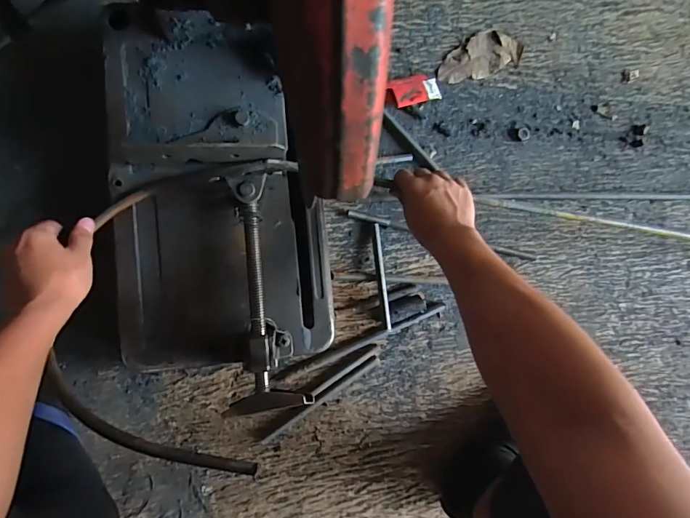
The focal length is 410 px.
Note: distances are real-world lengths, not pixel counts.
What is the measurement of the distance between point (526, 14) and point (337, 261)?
500mm

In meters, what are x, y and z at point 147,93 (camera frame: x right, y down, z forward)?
(-0.238, -0.199, 0.488)

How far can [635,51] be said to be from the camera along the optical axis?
67.4 cm

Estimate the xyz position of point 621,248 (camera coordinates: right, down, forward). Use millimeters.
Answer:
(440, -17, 646)

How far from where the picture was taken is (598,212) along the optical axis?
65.0cm

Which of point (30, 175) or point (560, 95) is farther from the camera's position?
point (560, 95)

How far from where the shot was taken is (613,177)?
0.654 m

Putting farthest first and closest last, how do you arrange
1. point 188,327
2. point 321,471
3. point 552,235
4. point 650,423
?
point 552,235, point 321,471, point 188,327, point 650,423

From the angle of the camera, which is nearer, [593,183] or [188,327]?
[188,327]

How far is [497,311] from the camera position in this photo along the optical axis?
1.065 ft

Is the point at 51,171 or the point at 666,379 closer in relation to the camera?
the point at 51,171

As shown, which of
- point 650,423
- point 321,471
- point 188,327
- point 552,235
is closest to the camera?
point 650,423

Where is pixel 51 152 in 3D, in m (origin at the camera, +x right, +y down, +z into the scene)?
(-0.383, -0.139, 0.528)

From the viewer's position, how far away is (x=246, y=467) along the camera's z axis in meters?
0.371

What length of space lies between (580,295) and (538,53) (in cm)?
39.0

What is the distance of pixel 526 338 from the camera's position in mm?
296

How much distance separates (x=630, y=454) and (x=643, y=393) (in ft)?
1.802

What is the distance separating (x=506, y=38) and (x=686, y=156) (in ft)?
1.193

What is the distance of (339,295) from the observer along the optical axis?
0.582 metres

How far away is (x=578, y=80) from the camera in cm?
65.4

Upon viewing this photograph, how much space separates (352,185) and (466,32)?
59.0cm

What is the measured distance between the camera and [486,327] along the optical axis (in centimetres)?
32.7

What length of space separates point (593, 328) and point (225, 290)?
1.833 feet
